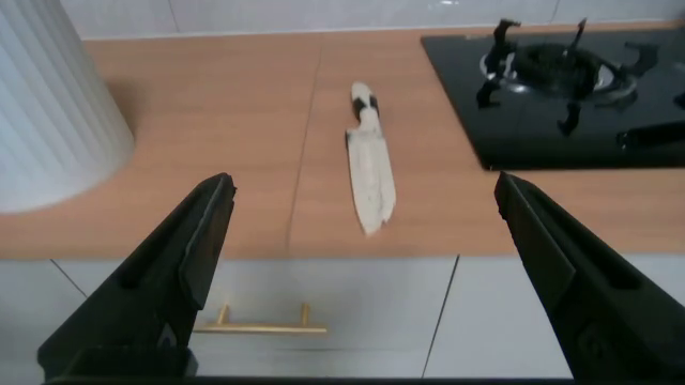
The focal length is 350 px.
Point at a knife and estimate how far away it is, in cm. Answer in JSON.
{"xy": [367, 148], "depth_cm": 35.3}
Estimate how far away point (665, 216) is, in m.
0.30
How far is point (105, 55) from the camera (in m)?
0.58
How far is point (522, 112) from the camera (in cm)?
42.4
